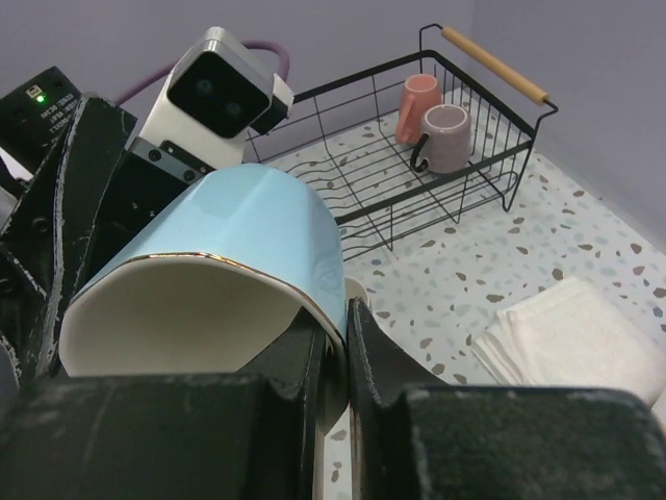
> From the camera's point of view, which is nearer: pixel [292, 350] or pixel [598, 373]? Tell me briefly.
Of pixel [292, 350] and pixel [598, 373], the lower depth value goes to pixel [292, 350].
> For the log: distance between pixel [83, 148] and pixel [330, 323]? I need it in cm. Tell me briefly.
Taking depth into account, pixel [83, 148] and pixel [330, 323] are 13.5cm apart.
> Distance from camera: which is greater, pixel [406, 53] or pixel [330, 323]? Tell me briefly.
Of pixel [406, 53] and pixel [330, 323], the one sitting further away is pixel [406, 53].
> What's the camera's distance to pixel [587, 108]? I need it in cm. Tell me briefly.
Seen from the camera, pixel [587, 108] lies at a depth of 65.1cm.
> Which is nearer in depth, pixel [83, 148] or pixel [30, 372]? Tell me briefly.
Of pixel [30, 372] and pixel [83, 148], the one nearer the lens is pixel [30, 372].
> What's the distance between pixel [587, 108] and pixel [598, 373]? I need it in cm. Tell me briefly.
The direct distance between pixel [587, 108] and pixel [598, 373] works out to 42.3cm.
